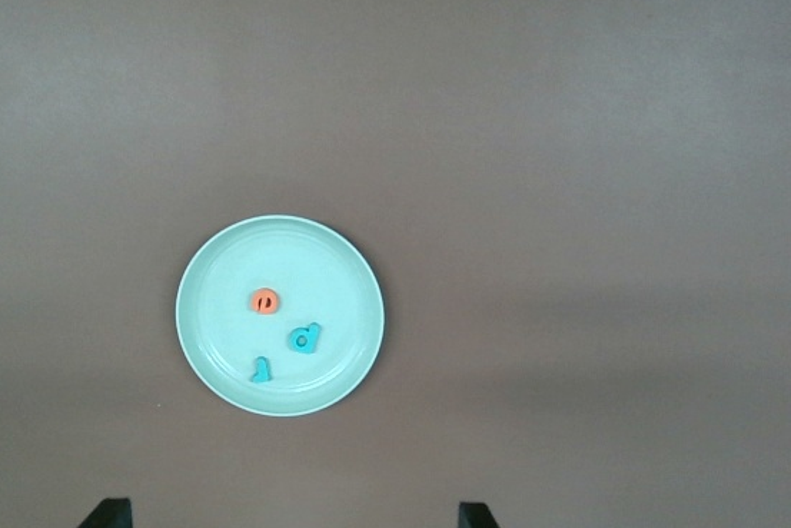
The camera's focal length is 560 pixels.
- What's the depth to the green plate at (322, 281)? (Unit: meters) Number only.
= 0.54
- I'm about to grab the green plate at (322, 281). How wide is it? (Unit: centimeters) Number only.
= 20
